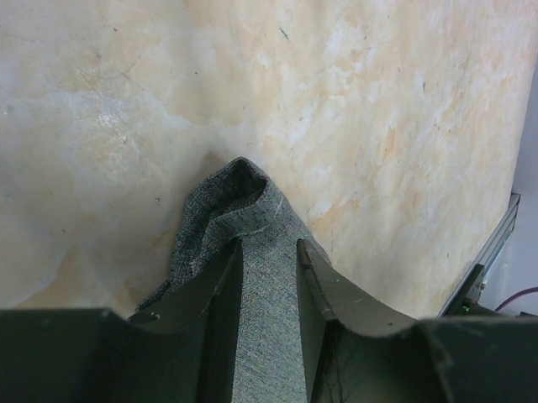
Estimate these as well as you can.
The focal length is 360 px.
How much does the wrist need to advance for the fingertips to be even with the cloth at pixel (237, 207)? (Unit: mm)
Something like 12 millimeters.
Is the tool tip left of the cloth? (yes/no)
no
